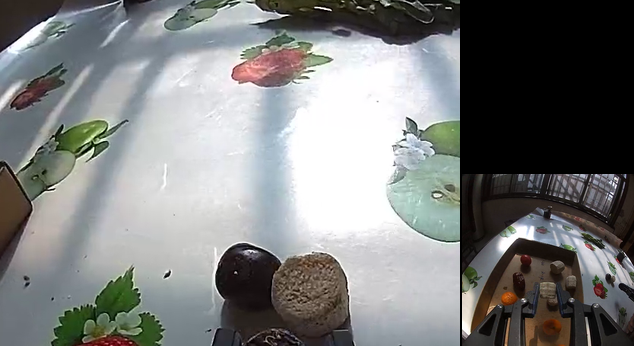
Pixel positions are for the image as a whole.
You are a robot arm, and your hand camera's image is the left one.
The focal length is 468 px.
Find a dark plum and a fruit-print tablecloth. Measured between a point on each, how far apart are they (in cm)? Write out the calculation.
Dark plum: pixel (246, 276), depth ≈ 17.8 cm
Fruit-print tablecloth: pixel (284, 122), depth ≈ 27.7 cm
Difference across the image ≈ 8.2 cm
Depth difference = 27.7 − 17.8 = 9.9 cm
Distance = √(difference across the image² + depth difference²) = √(8.2² + 9.9²) = 12.9 cm
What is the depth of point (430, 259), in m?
0.19
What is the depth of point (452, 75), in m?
0.28
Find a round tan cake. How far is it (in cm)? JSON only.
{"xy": [311, 293], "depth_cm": 16.4}
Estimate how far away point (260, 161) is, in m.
0.25
